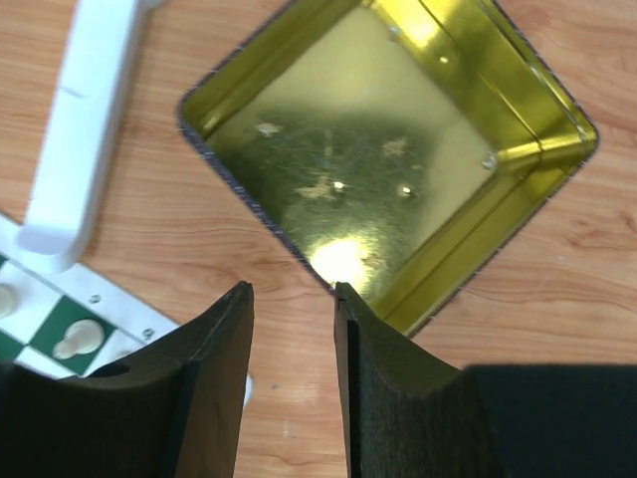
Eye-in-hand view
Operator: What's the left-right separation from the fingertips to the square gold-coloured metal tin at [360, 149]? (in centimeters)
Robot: 3.7 cm right
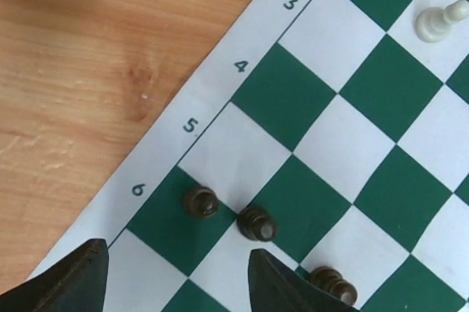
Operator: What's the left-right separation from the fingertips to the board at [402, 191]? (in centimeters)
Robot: 10.6 cm right
